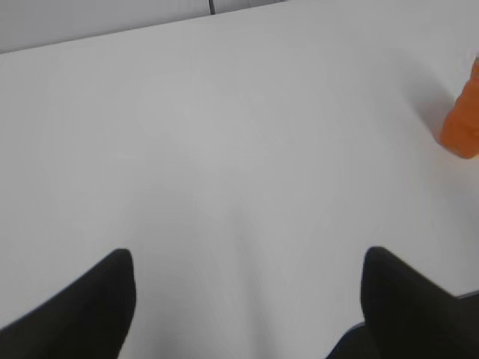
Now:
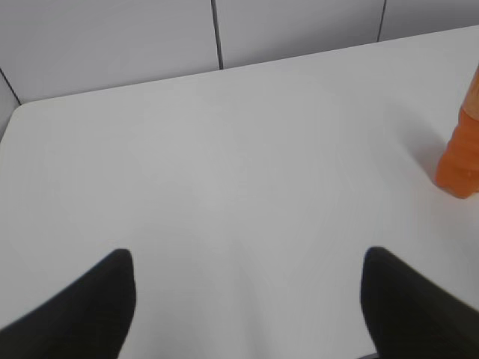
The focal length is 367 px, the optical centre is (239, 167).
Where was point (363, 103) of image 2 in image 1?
[366, 54]
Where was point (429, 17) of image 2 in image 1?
out of view
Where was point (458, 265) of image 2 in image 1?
[459, 230]
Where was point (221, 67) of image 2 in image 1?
[212, 12]
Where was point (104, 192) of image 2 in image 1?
[90, 153]
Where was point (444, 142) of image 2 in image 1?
[453, 98]
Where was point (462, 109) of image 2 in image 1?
[476, 62]
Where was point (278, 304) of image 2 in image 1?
[273, 270]
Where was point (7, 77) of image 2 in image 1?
out of view
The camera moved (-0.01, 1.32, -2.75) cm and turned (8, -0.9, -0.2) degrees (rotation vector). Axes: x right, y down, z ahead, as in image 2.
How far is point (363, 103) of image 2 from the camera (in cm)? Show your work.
In image 1: (366, 54)
Lens distortion: small
With the camera's turn undone = (366, 54) rotated by (-8, 0.9, 0.2) degrees = (369, 108)
Parallax in x = 369 - 363 = 6 px, too small to triangulate
Depth by eye: about 61.1 cm
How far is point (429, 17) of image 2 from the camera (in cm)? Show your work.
In image 1: out of view, so can't triangulate
Depth by eye: about 80.4 cm
